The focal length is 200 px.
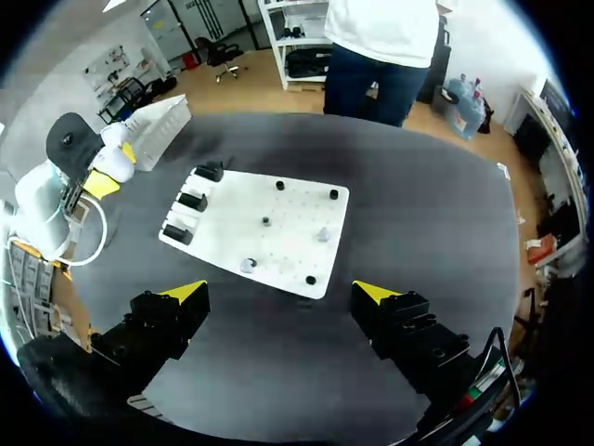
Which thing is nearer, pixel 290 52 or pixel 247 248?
pixel 247 248

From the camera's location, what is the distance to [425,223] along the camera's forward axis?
0.23 meters

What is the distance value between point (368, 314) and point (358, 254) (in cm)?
16.5

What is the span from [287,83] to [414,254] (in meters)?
2.11

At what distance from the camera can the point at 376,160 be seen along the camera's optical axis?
0.959ft

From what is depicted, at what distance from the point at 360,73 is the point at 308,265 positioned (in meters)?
0.68

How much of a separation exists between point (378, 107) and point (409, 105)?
13.8cm

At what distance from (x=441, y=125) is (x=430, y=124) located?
0.426 ft

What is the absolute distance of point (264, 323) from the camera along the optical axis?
0.22m

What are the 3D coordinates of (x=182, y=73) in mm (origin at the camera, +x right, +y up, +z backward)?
(-2512, 3460, -3320)

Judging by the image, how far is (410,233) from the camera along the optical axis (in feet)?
0.76

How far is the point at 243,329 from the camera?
222mm

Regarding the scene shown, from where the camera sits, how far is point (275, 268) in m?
0.24

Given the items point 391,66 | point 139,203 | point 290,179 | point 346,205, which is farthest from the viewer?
point 391,66

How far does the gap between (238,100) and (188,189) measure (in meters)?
2.00

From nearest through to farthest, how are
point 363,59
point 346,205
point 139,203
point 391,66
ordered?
1. point 346,205
2. point 139,203
3. point 391,66
4. point 363,59

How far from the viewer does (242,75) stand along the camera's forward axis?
222.6 centimetres

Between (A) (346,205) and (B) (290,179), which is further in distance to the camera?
(B) (290,179)

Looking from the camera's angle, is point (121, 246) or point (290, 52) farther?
point (290, 52)

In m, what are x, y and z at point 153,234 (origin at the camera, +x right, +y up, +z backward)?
(-0.260, -0.035, -0.322)

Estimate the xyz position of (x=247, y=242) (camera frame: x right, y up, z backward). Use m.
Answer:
(-0.054, -0.035, -0.268)

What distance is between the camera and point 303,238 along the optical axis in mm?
254

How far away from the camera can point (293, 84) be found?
175.9 centimetres
